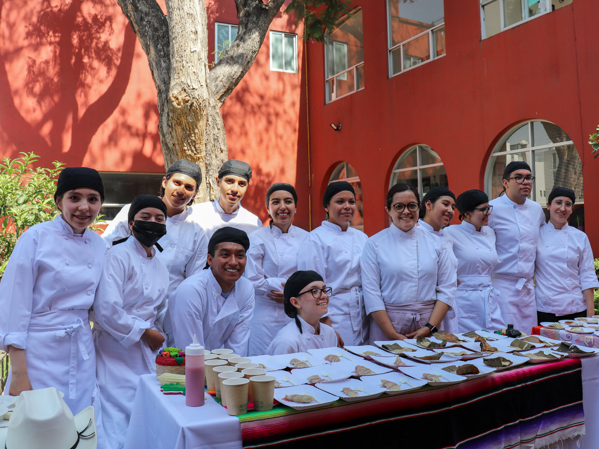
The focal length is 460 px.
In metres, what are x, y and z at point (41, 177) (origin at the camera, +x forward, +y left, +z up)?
(5.51, 3.07, 0.56)

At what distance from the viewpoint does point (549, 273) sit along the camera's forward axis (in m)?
3.90

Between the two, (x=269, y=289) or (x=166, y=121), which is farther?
(x=166, y=121)

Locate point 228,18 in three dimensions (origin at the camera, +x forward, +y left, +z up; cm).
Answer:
(1041, 160, 464)

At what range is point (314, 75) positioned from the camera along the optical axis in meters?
11.5

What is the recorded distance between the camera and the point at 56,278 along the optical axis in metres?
2.25

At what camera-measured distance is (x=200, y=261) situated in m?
3.27

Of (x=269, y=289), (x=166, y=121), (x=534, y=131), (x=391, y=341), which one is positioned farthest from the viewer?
(x=534, y=131)

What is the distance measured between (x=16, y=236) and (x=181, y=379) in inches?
159

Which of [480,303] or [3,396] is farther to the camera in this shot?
[480,303]

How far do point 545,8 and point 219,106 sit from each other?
4.96 metres

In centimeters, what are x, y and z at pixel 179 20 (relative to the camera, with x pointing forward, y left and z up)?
(555, 143, 244)

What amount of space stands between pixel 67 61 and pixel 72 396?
8803 mm

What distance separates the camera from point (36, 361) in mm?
2211

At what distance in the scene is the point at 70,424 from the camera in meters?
1.49

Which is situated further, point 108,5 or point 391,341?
point 108,5

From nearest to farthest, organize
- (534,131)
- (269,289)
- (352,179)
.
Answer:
(269,289), (534,131), (352,179)

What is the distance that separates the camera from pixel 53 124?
30.2ft

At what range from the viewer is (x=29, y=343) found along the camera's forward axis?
2203 millimetres

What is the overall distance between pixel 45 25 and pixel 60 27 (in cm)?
26

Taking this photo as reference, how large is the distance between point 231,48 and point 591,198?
5.28 m

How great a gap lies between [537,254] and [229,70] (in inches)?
172

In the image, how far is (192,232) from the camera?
129 inches
